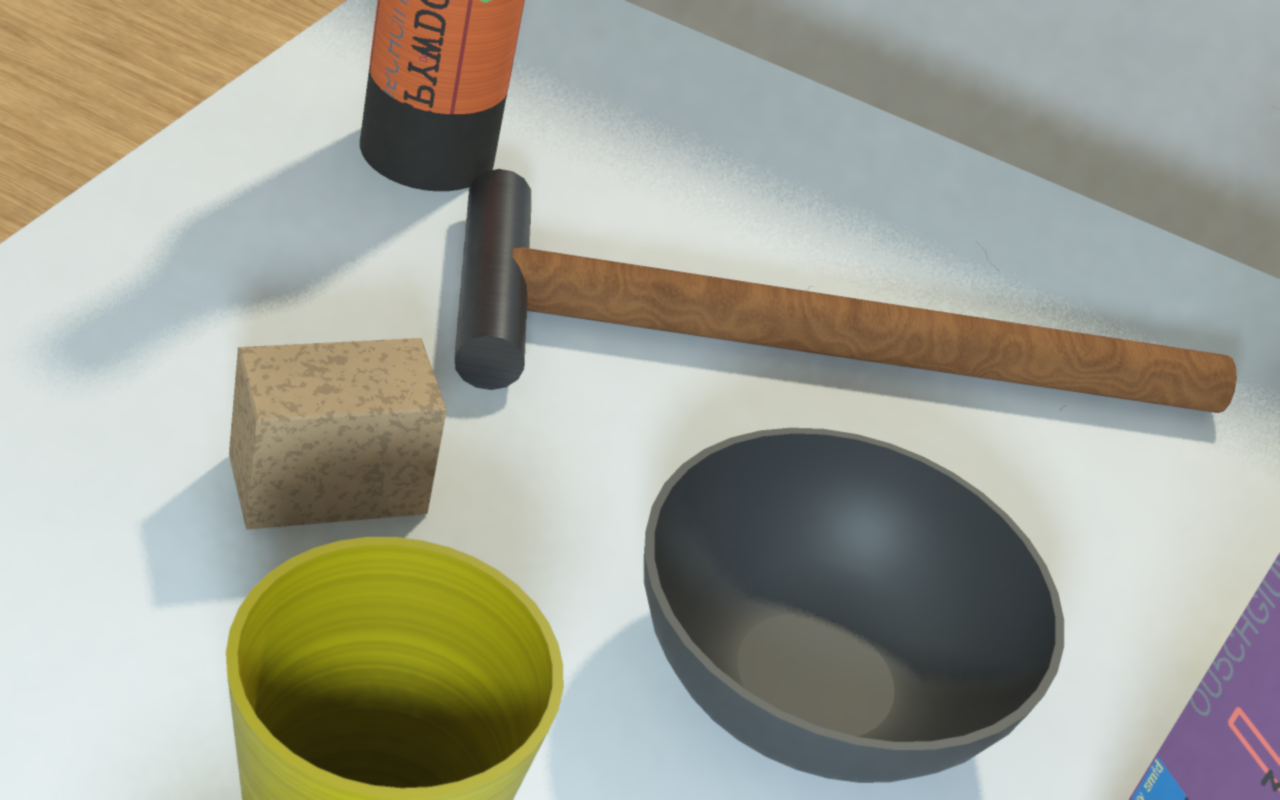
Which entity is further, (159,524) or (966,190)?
(966,190)

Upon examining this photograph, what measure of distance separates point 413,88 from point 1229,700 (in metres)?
0.431

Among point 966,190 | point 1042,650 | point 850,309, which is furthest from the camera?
point 966,190

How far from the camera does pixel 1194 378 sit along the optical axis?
79.0 cm

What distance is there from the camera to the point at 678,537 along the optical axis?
0.643m

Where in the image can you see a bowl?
(848,604)

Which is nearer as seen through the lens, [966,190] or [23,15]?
[966,190]

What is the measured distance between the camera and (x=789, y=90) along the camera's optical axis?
93.9 cm

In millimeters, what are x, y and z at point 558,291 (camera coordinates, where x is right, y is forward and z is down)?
(-32, 751, -43)

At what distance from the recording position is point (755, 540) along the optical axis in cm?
66.9

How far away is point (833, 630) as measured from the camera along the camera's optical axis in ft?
2.175

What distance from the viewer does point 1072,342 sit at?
784 mm

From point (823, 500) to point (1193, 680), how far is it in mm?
151

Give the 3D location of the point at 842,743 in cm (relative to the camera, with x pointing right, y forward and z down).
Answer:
(6.0, 56.1, 10.2)

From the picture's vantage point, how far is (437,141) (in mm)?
798

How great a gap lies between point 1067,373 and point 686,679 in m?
0.273

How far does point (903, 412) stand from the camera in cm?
76.8

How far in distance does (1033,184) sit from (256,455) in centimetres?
45.1
